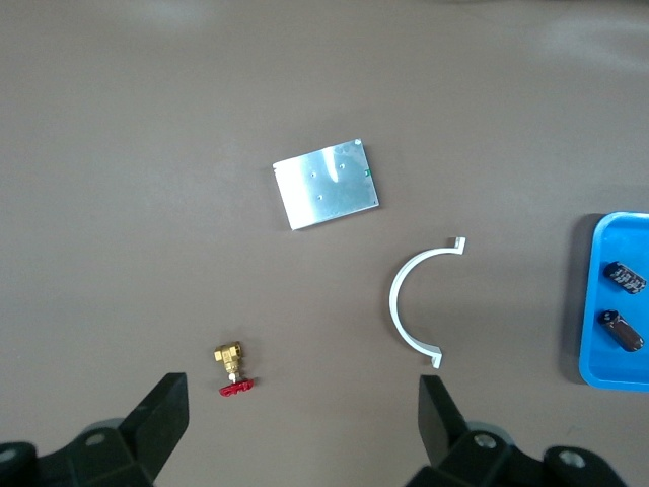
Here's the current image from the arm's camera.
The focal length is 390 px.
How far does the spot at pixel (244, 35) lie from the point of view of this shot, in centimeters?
Around 58.6cm.
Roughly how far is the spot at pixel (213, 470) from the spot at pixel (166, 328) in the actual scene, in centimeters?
roughly 24.3cm
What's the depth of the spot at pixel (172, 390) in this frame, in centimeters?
Roughly 13.7cm.
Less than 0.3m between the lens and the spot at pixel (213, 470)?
no
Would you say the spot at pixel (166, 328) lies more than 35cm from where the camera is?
yes
